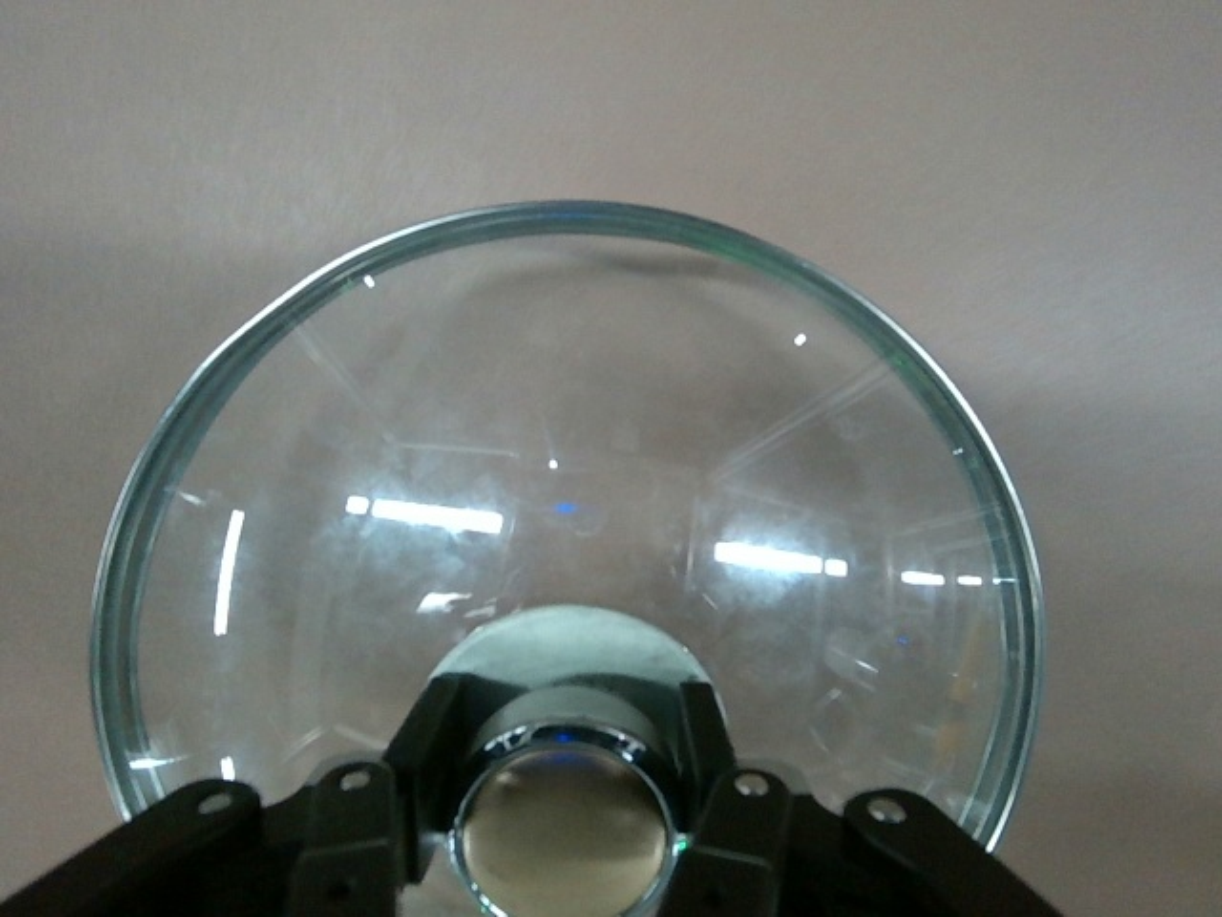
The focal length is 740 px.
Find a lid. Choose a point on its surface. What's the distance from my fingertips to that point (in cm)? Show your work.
Where the fingertips would meet: at (570, 746), depth ≈ 16.4 cm
Lid: at (573, 480), depth ≈ 22.5 cm
Forward = object depth - fingertip depth = 22.5 - 16.4 = 6.1 cm
Right of the fingertips ≈ -0.3 cm
Down from the fingertips ≈ -5.8 cm
Straight-line distance = √(forward² + right² + down²) = √(6.1² + (-0.3)² + (-5.8)²) = 8.4 cm
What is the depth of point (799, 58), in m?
0.212
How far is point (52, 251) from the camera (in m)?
0.228
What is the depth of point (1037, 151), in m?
0.215
